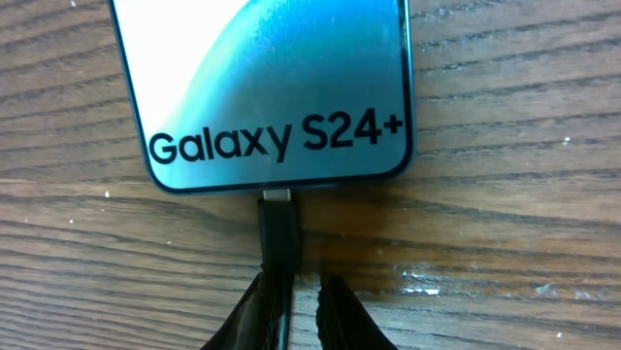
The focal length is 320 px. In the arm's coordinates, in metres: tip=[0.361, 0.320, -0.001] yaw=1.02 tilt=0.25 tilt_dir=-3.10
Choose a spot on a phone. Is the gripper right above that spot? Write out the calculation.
Phone: at (270, 87)
Where the gripper would land: (309, 280)
Gap right in the image ≈ -0.010 m
Gap up in the image ≈ 0.058 m
Image right, in the arm's axes = (cos(yaw), sin(yaw)) = (cos(1.02), sin(1.02)) = (0.523, 0.852)
Image up, in the arm's axes = (-sin(yaw), cos(yaw)) = (-0.852, 0.523)
Move = gap right × image right + gap up × image up = -0.010 × (0.523, 0.852) + 0.058 × (-0.852, 0.523) = (-0.055, 0.022) m
New position = tip + move = (0.361, 0.320) + (-0.055, 0.022) = (0.306, 0.342) m
Distance to move = √((-0.055)² + 0.022²) = 0.059 m
Lined up (within 0.02 m)? 0.059 ≥ 0.02, so no
